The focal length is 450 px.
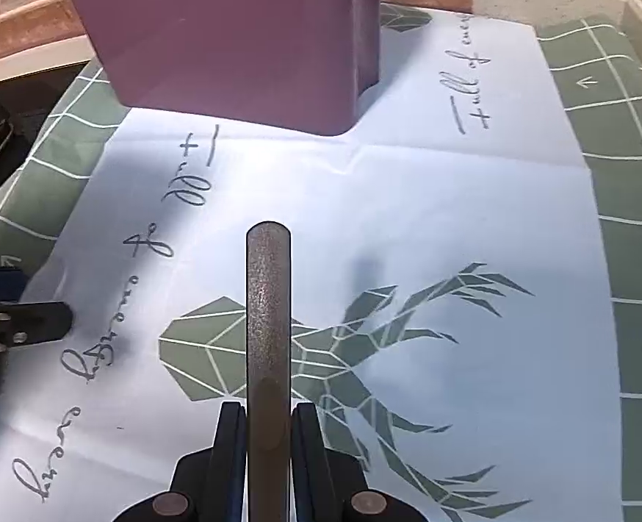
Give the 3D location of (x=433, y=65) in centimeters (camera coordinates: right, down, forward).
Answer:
(8.1, -13.6, 28.8)

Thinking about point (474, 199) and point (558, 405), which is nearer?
point (558, 405)

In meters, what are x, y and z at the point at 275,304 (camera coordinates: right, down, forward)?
(-0.011, 0.011, 0.110)

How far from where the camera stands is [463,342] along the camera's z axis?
0.180 metres

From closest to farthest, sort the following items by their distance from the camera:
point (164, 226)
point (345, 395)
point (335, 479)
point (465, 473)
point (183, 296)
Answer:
point (335, 479) → point (465, 473) → point (345, 395) → point (183, 296) → point (164, 226)

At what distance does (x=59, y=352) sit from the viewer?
0.622ft

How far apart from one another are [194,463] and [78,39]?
46.8 centimetres

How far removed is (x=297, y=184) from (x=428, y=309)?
9.4cm

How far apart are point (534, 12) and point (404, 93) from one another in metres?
0.171

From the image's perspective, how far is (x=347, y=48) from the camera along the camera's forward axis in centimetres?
21.2

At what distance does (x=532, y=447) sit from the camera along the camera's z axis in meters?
0.152

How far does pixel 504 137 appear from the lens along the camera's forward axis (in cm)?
24.5

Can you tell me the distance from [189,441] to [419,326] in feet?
0.346

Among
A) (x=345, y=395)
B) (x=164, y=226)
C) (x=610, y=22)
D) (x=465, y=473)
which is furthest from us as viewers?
(x=610, y=22)

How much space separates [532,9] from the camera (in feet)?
1.013

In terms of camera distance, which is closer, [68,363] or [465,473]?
[465,473]

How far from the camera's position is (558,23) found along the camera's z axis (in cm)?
30.9

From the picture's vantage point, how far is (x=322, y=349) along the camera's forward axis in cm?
18.4

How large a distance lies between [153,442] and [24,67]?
0.437 m

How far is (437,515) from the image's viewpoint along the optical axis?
0.459ft

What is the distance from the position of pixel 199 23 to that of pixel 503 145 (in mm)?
181

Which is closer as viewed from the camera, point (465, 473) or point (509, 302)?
point (465, 473)

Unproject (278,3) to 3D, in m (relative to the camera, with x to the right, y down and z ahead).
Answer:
(-0.017, -0.124, 0.191)
